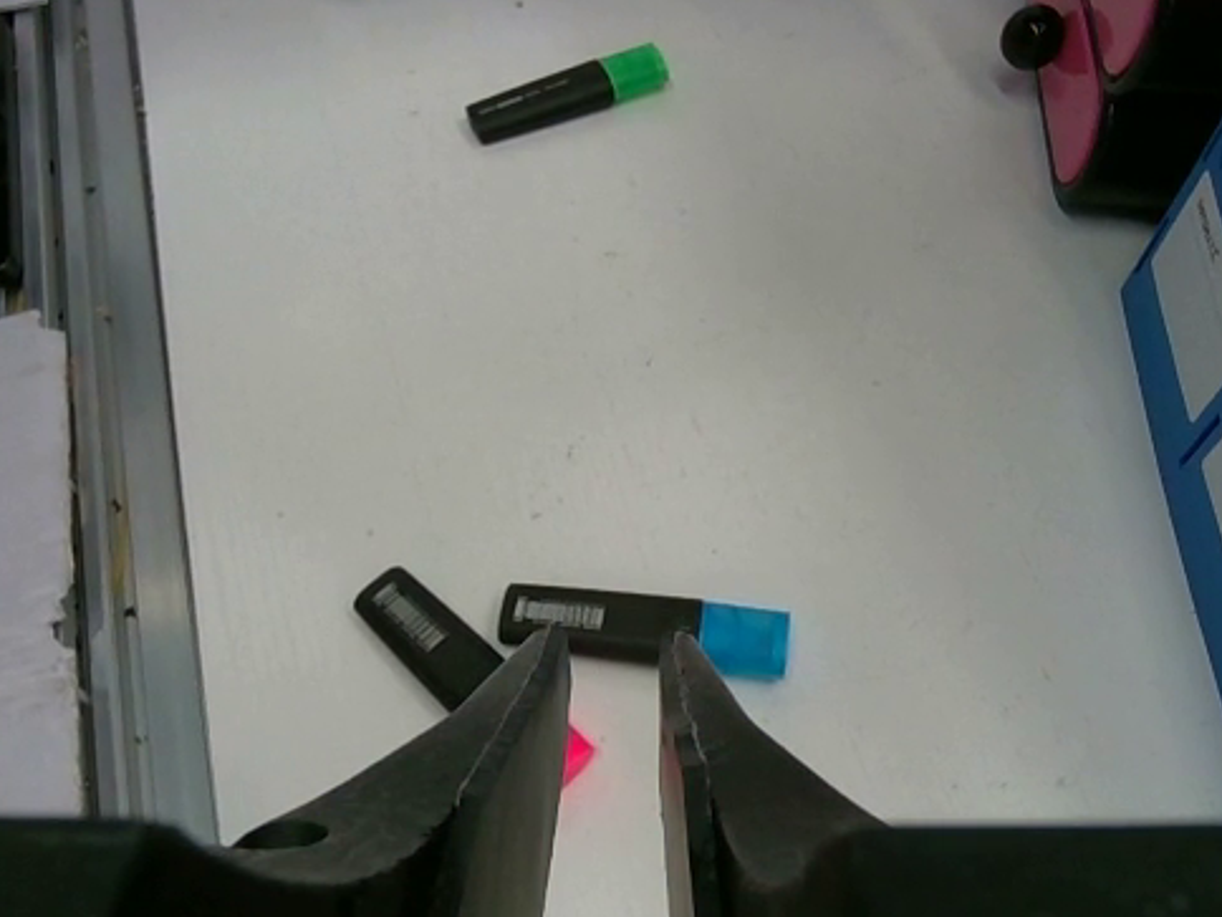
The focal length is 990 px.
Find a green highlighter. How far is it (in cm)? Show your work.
Position in the image: (612, 79)
Edge pixels: (474, 126), (665, 62)
Span in the image = sqrt((665 - 474)**2 + (126 - 62)**2) = 201 px
Real span ~ 10.6 cm
Depth = focal length * real span / span in the image = 990 * 10.6 / 201 = 52.2 cm
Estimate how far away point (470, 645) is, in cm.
35.3
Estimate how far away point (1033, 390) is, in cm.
43.0
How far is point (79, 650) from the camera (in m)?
0.37
